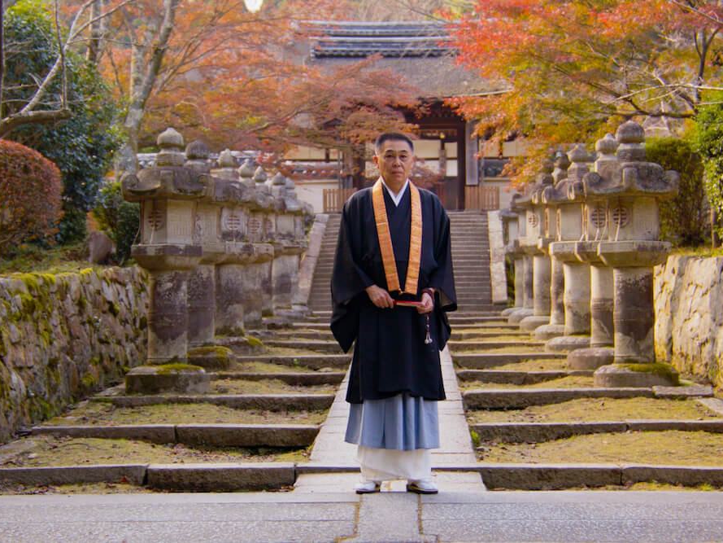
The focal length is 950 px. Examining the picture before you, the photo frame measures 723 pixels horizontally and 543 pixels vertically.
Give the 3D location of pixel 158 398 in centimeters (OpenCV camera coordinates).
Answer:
(-198, 124, 932)

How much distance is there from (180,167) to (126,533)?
581 centimetres

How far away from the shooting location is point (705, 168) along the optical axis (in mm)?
11882

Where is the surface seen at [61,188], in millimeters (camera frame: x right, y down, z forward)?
(-3607, -997, 11493)

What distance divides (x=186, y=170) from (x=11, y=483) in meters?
4.28

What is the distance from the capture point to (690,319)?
1129 centimetres

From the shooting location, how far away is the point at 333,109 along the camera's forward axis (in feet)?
62.0

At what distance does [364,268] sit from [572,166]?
7.39m

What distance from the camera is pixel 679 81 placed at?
1368cm

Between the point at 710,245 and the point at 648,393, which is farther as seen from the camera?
the point at 710,245

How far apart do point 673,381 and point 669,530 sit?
531cm

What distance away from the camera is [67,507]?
18.0 feet

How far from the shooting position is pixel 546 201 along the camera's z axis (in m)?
12.9

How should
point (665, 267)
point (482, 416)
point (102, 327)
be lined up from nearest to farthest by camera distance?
point (482, 416)
point (102, 327)
point (665, 267)

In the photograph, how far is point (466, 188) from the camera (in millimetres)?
29829

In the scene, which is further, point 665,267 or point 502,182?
point 502,182

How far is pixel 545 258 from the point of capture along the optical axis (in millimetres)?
15418

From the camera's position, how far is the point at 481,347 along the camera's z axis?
13492mm

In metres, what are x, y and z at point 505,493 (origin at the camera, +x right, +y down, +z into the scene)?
(0.83, 1.29, 5.50)

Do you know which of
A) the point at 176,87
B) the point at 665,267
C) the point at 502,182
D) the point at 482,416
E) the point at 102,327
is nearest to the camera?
the point at 482,416

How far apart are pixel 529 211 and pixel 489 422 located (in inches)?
318

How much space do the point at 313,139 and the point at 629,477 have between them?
581 inches

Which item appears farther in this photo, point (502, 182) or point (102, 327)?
point (502, 182)
